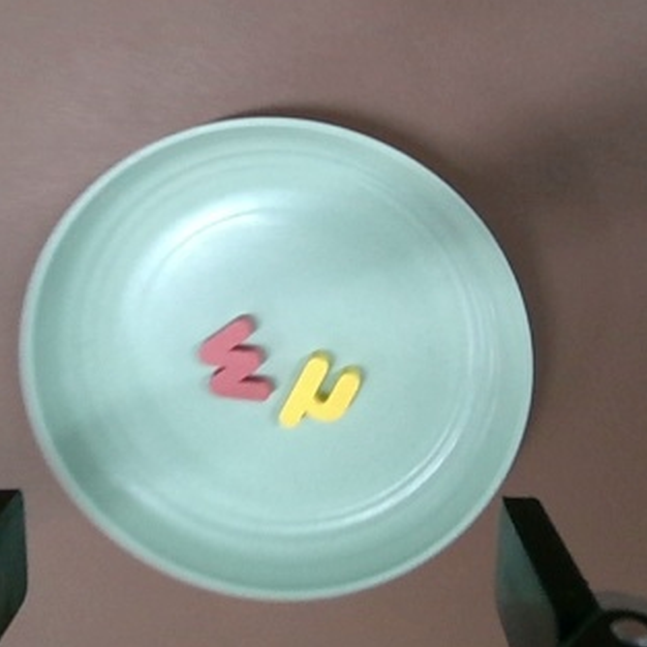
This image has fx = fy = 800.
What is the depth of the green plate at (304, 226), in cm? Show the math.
True size: about 20.0 cm
Edge pixels: (21, 358), (530, 358)
Size in pixels = 530 - 21 = 509 px
Distance = focal length * true size / size in pixels = 800 * 20.0 / 509 = 31.4 cm
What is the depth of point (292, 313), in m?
0.326
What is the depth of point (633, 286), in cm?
32.0
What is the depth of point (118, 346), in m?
0.332
